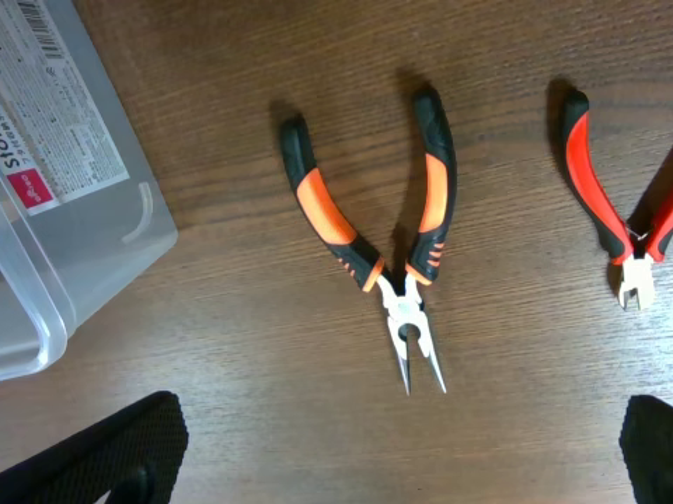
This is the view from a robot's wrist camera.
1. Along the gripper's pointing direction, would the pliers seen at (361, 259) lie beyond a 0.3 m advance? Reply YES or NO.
NO.
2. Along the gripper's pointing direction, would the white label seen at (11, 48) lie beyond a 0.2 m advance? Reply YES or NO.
NO.
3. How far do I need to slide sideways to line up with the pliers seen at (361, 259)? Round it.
Left 2 cm.
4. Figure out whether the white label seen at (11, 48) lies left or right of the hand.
Left.
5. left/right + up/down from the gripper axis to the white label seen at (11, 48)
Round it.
Left 15 cm / up 7 cm.
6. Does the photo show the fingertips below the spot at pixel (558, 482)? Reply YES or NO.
NO.
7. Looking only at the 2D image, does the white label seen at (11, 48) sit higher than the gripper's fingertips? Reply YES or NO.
YES.
